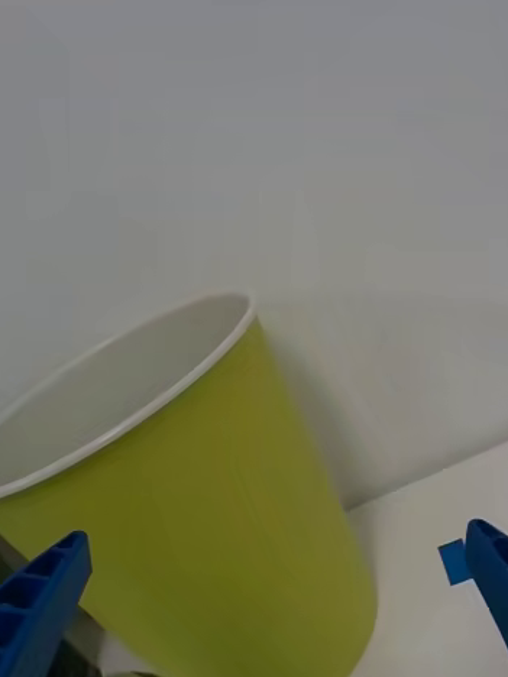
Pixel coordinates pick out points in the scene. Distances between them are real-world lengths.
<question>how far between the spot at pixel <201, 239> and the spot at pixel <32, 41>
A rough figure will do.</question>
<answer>The distance is about 160 millimetres.</answer>
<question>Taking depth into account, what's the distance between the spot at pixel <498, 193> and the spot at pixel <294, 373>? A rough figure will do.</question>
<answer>Roughly 202 millimetres in a straight line.</answer>
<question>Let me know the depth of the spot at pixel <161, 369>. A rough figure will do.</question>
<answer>435 millimetres or so.</answer>
